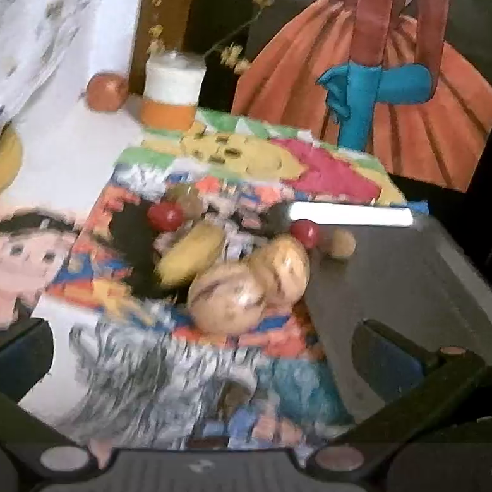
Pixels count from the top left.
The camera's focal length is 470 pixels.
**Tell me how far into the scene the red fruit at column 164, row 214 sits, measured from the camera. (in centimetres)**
Around 40.6 cm.

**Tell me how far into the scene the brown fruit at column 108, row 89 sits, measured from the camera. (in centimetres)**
Around 66.3 cm.

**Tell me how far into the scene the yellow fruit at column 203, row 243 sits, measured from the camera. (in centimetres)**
Around 35.7 cm.

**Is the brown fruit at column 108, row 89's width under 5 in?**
Yep.

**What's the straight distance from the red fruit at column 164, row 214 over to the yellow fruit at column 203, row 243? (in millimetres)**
Best guess: 63 mm.

